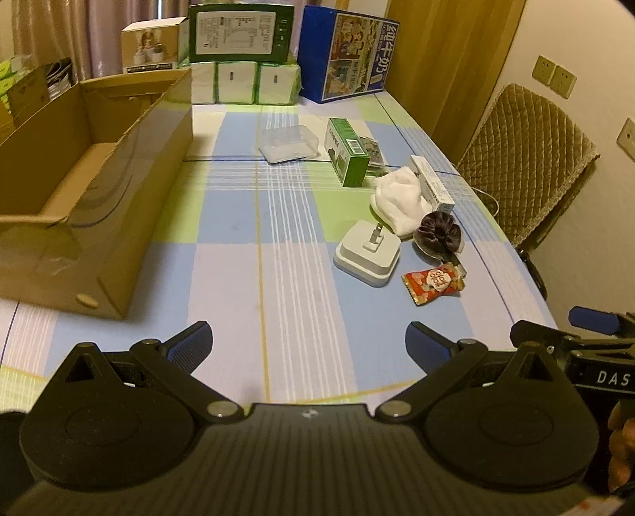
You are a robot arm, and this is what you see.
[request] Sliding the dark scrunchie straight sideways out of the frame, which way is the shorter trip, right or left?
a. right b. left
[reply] a
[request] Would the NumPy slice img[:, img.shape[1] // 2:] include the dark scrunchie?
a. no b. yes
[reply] b
